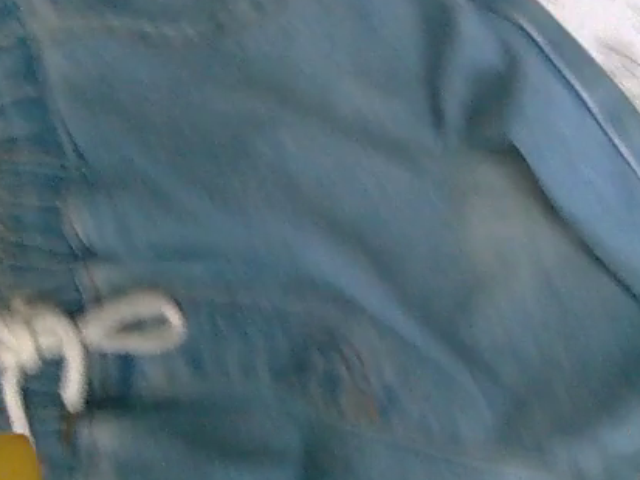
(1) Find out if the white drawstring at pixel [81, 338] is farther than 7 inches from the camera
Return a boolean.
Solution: True
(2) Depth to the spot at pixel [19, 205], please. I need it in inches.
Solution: 10.7
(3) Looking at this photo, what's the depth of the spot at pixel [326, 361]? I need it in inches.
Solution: 11.2
